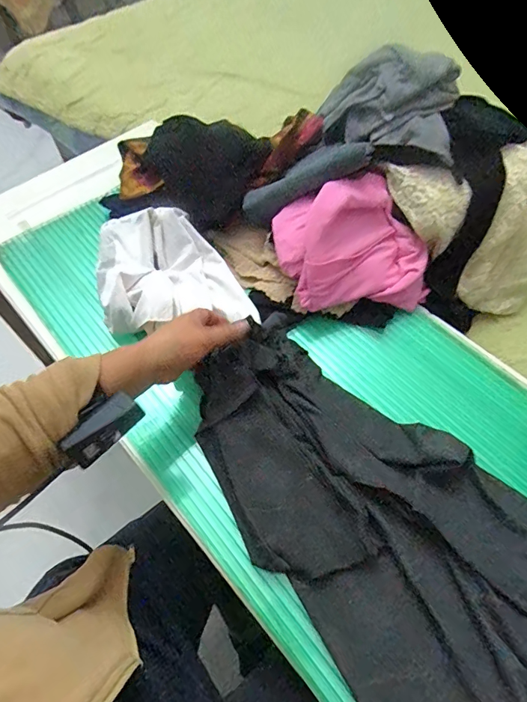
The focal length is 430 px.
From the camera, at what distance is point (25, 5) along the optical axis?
188.0 cm

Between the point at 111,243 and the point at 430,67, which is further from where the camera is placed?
the point at 111,243

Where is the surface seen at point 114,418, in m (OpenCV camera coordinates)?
(-0.132, 0.060, 0.378)

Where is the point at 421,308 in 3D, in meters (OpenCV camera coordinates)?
(0.224, -0.060, 0.604)

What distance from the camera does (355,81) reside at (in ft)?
1.895

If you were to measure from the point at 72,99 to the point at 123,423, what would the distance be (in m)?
1.000

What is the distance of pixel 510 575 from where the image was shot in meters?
0.417

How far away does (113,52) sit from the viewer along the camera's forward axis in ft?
3.515

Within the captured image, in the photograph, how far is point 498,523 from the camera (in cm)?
44.1

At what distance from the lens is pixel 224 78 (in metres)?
1.020

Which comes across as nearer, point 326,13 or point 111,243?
point 111,243

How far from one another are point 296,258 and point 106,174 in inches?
18.83

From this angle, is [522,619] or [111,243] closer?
[522,619]

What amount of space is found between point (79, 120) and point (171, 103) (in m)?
0.234

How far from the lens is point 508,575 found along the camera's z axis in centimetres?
41.7

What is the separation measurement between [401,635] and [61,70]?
131.9 cm

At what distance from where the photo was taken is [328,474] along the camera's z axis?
463 mm

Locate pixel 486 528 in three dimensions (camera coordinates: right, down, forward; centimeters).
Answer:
(23.0, 18.3, 43.8)

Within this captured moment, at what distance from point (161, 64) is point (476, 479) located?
44.26 inches

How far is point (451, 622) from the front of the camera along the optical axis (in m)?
0.405

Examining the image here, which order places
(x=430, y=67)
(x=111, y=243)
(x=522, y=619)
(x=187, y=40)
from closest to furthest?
(x=522, y=619), (x=430, y=67), (x=111, y=243), (x=187, y=40)

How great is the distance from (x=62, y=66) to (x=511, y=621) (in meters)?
1.370

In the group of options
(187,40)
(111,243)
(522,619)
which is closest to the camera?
(522,619)
